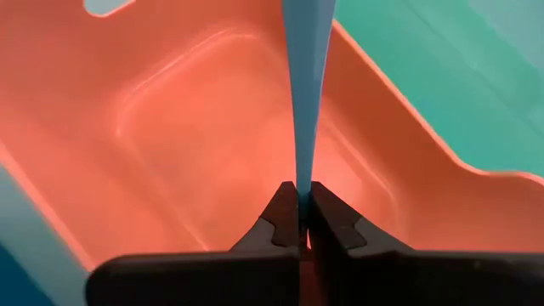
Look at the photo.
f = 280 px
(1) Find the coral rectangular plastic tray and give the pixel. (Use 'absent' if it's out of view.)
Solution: (171,153)
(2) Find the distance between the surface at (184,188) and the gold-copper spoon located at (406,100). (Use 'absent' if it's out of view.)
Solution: absent
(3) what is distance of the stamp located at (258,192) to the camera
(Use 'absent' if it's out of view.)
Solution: absent
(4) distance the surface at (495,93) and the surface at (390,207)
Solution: Approx. 125 mm
